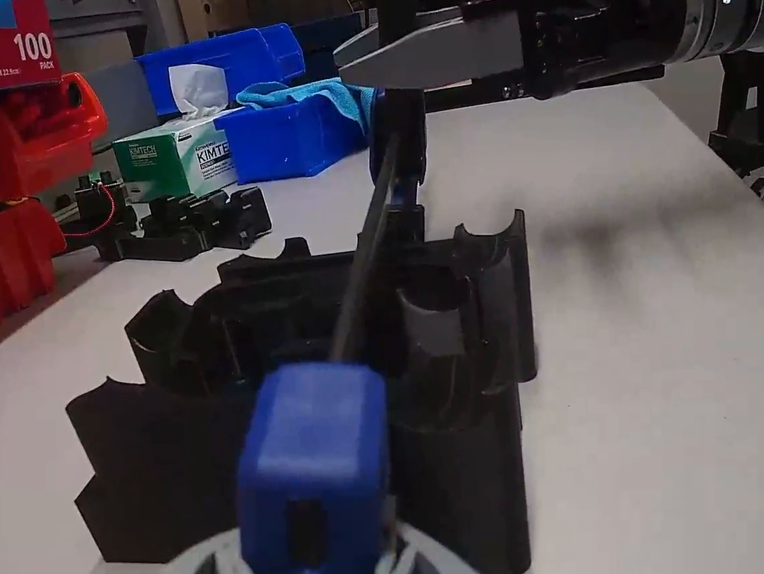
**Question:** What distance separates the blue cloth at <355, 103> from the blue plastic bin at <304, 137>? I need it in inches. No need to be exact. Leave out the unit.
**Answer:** 3

